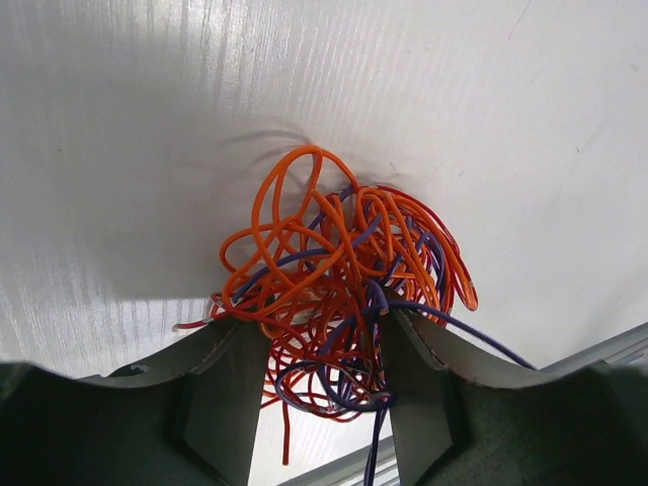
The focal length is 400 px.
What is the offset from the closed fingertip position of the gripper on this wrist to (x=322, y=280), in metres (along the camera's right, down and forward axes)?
(0.005, -0.009, -0.024)

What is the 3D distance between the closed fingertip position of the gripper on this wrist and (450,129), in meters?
0.09

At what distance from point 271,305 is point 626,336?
59.9 centimetres

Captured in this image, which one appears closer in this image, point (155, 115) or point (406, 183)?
point (155, 115)

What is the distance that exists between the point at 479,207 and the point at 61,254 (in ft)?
0.55

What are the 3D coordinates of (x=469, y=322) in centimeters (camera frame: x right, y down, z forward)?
(10.1, 4.3, 24.9)

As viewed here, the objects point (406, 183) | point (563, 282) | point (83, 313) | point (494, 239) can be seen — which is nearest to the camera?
point (83, 313)

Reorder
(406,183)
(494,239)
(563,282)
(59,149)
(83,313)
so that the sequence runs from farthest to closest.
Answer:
(563,282) > (494,239) > (406,183) > (83,313) > (59,149)

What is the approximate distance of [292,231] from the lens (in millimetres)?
131

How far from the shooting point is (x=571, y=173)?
0.21 m

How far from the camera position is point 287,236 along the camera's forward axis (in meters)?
0.13

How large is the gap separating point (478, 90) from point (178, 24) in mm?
108

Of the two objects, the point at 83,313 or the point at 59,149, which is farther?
the point at 83,313

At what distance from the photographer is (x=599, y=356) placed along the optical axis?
1.631 feet

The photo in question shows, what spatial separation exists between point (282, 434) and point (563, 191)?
0.677 ft

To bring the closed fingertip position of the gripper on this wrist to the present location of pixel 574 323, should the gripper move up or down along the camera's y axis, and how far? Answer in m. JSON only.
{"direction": "down", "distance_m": 0.047}

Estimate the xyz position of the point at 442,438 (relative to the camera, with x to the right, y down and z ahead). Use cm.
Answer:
(2.2, 3.0, 6.4)

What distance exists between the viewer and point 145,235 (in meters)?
0.12

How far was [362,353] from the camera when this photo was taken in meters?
0.13

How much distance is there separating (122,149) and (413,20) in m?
0.09

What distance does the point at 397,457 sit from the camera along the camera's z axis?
108 mm

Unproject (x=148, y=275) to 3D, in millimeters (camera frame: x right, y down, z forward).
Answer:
(-51, 7, 126)

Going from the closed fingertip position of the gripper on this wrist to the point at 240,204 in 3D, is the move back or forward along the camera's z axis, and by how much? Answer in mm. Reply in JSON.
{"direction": "back", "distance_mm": 23}

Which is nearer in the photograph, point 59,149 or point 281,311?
point 59,149

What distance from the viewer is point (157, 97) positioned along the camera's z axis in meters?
0.10

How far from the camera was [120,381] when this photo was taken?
2.47 inches

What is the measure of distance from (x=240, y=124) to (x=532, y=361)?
36.1 cm
